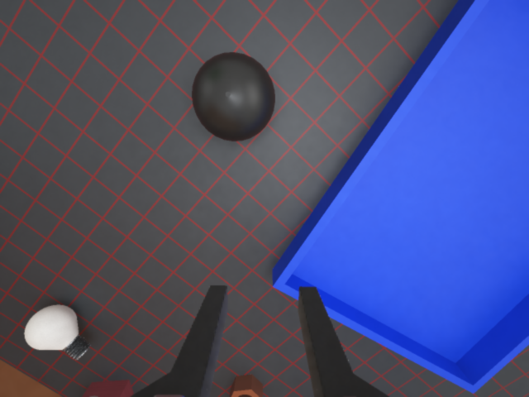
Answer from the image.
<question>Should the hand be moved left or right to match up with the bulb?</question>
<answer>Left</answer>
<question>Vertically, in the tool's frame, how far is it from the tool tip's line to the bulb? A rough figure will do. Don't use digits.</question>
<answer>Down eleven centimetres</answer>
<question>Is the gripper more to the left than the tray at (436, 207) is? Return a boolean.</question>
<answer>True</answer>
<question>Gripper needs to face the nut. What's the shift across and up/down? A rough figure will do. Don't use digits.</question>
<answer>Left two centimetres, down twenty centimetres</answer>
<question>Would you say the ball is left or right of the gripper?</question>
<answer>Left</answer>
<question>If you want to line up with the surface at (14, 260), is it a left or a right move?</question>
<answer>Left</answer>
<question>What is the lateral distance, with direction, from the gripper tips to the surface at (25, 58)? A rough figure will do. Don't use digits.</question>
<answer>Left nineteen centimetres</answer>
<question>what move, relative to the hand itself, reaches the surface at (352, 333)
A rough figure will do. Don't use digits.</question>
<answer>Right nine centimetres, down fourteen centimetres, forward fourteen centimetres</answer>
